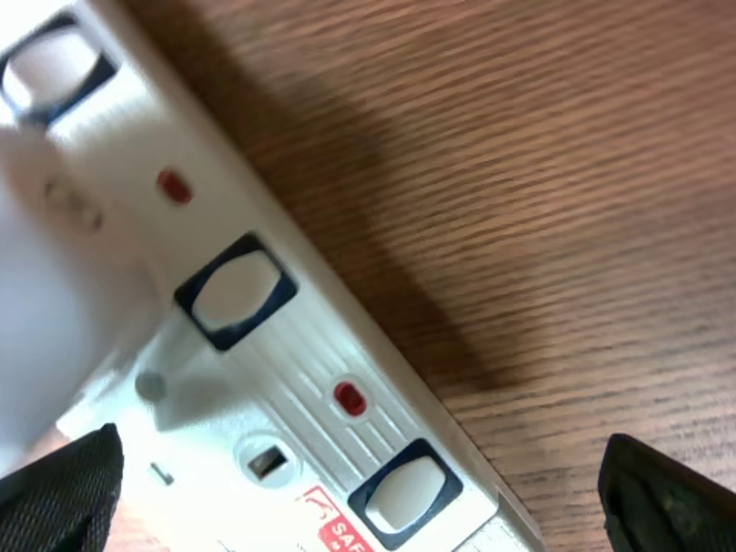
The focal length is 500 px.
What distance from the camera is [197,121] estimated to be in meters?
0.099

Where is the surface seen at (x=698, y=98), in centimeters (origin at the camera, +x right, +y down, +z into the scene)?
(6.5, -3.5, 9.8)

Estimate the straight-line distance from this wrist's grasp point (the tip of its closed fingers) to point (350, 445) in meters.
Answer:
0.008

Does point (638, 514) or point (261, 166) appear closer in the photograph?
point (638, 514)

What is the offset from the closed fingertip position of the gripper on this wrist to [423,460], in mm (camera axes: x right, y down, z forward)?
(13, 4, 9)

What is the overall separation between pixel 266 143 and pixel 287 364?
0.049 metres

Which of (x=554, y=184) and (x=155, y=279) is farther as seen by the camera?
(x=554, y=184)

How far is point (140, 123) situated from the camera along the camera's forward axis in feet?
0.309

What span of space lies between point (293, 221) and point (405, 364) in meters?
0.042

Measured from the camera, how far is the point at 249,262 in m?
0.097

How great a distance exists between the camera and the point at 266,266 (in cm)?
9.8

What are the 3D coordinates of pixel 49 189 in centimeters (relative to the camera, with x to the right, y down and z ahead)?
(-4.7, -1.3, 7.3)

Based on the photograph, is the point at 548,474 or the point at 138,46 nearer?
the point at 138,46

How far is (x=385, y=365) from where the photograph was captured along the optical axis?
103mm

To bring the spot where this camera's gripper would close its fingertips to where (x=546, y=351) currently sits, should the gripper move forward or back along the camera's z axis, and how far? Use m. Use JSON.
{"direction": "forward", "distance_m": 0.019}

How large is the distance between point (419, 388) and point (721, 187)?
0.075 meters

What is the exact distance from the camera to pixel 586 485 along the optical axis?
12.0 centimetres

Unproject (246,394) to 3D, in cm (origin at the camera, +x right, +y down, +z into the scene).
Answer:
(-2.5, 2.4, 10.1)

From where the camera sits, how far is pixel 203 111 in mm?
106

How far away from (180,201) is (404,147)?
4.7 centimetres

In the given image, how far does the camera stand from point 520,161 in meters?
0.105

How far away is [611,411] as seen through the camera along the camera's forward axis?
115 mm

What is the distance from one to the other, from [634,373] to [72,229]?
0.375ft

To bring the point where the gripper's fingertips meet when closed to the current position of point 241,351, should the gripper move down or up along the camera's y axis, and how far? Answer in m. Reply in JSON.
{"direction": "up", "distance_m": 0.019}

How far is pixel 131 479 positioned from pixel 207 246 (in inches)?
2.19
